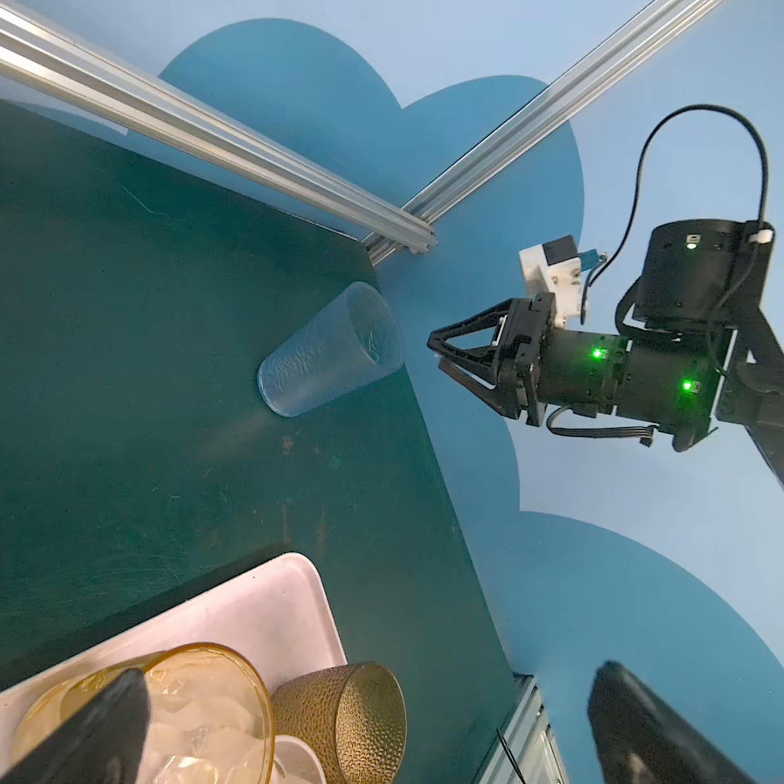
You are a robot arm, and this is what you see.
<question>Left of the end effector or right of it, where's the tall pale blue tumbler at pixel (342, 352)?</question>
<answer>The tall pale blue tumbler at pixel (342, 352)? left.</answer>
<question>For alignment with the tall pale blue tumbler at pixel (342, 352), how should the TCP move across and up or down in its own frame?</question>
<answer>It's 0.026 m to the left and 0.037 m down in the gripper's frame.</answer>
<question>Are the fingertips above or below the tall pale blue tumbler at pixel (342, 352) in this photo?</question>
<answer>The fingertips appear below the tall pale blue tumbler at pixel (342, 352) in the photo.</answer>
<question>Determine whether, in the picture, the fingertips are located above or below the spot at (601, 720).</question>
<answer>In the picture, the fingertips are above the spot at (601, 720).</answer>
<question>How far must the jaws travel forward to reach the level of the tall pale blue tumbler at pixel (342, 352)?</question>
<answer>Looks like 0.306 m.</answer>
